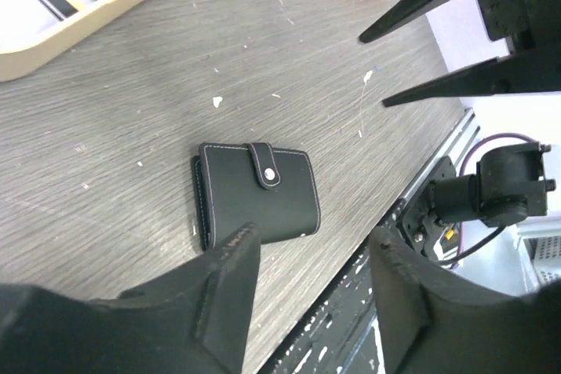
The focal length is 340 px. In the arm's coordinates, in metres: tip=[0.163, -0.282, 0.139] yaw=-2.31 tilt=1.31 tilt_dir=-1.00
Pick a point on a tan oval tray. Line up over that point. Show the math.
Tan oval tray: at (12, 63)
Where the gripper would land: (190, 259)
Offset right in the image ≈ -0.115 m
Offset up in the image ≈ 0.082 m
Image right, in the arm's axes = (cos(yaw), sin(yaw)) = (cos(-2.31), sin(-2.31)) = (-0.674, -0.739)
Image up, in the arm's axes = (-sin(yaw), cos(yaw)) = (0.739, -0.674)
Move = offset right × image right + offset up × image up = -0.115 × (-0.674, -0.739) + 0.082 × (0.739, -0.674) = (0.138, 0.030) m
Goal = tip + move = (0.163, -0.282) + (0.138, 0.030) = (0.301, -0.252) m
Distance to move = √(0.138² + 0.030²) = 0.141 m
Already lined up (within 0.02 m)? 0.141 ≥ 0.02, so no
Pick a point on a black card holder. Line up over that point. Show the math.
Black card holder: at (253, 178)
Where the gripper would land: (190, 259)
Offset right in the image ≈ 0.033 m
Offset up in the image ≈ 0.063 m
Image right, in the arm's axes = (cos(yaw), sin(yaw)) = (cos(-2.31), sin(-2.31)) = (-0.674, -0.739)
Image up, in the arm's axes = (-sin(yaw), cos(yaw)) = (0.739, -0.674)
Move = offset right × image right + offset up × image up = 0.033 × (-0.674, -0.739) + 0.063 × (0.739, -0.674) = (0.024, -0.067) m
Goal = tip + move = (0.163, -0.282) + (0.024, -0.067) = (0.187, -0.349) m
Distance to move = √(0.024² + (-0.067)²) = 0.071 m
Already lined up (within 0.02 m)? 0.071 ≥ 0.02, so no
